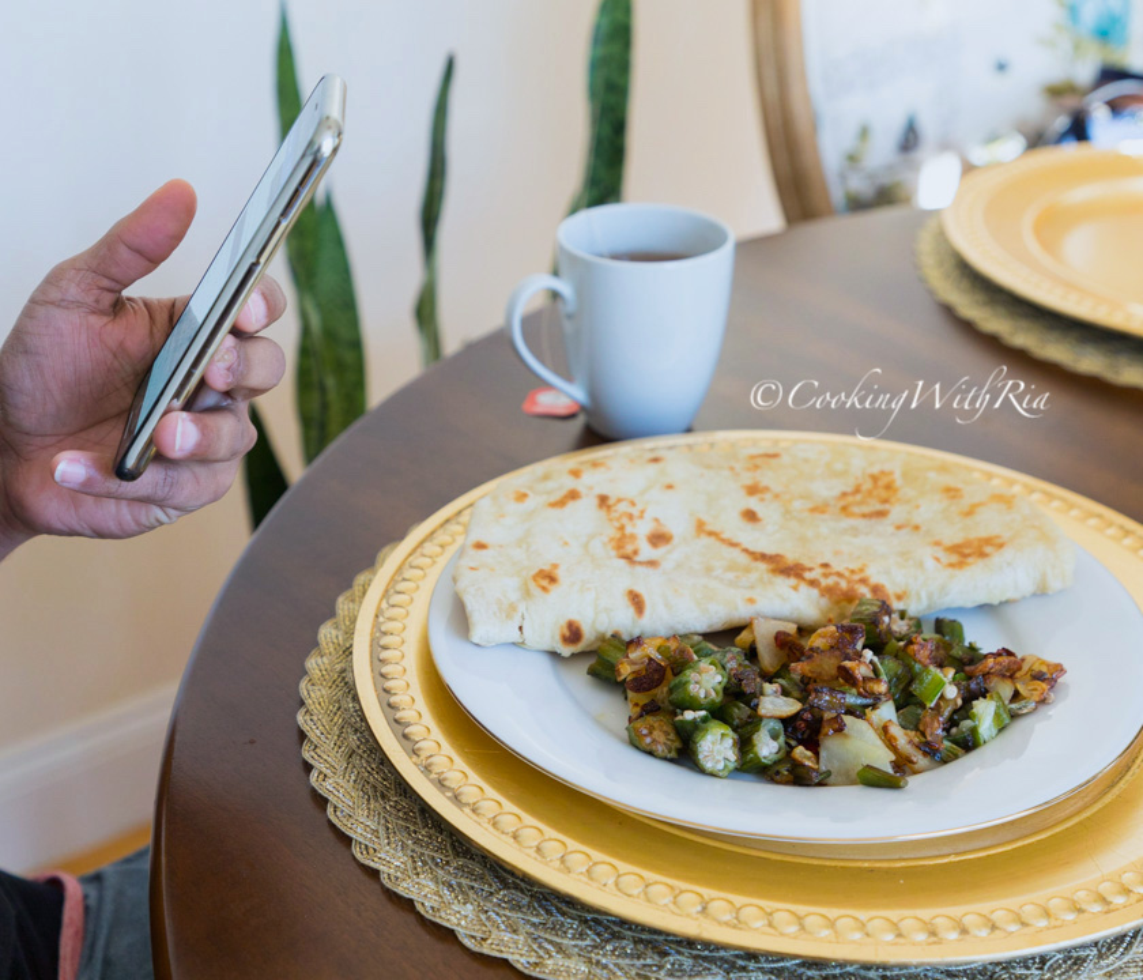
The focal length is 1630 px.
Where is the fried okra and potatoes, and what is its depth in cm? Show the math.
Position in the image: (825, 697)
Edge pixels: (588, 673), (1049, 693)
Size in pixels = sqrt((1049 - 588)^2 + (693 - 673)^2) = 461 px
Real size ≈ 14.7 cm
Depth = focal length * real size / size in pixels = 1630 * 14.7 / 461 = 52.0 cm
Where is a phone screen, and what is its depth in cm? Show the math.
Position in the image: (227, 259)
Edge pixels: (138, 417), (317, 104)
Size in pixels = sqrt((317 - 138)^2 + (417 - 104)^2) = 361 px
Real size ≈ 12.3 cm
Depth = focal length * real size / size in pixels = 1630 * 12.3 / 361 = 55.5 cm
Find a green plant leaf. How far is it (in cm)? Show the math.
Position in the image: (432, 223)
Edge pixels: (423, 365), (451, 55)
Size in pixels = sqrt((451 - 423)^2 + (365 - 55)^2) = 311 px
Real size ≈ 21.4 cm
Depth = focal length * real size / size in pixels = 1630 * 21.4 / 311 = 112.2 cm
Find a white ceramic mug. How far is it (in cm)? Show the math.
Position in the image: (636, 313)
Edge pixels: (619, 436), (649, 204)
Size in pixels = sqrt((649 - 619)^2 + (436 - 204)^2) = 234 px
Real size ≈ 10.1 cm
Depth = focal length * real size / size in pixels = 1630 * 10.1 / 234 = 70.4 cm
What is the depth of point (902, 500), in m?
0.613
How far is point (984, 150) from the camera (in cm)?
133.2
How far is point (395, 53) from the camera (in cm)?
124.0
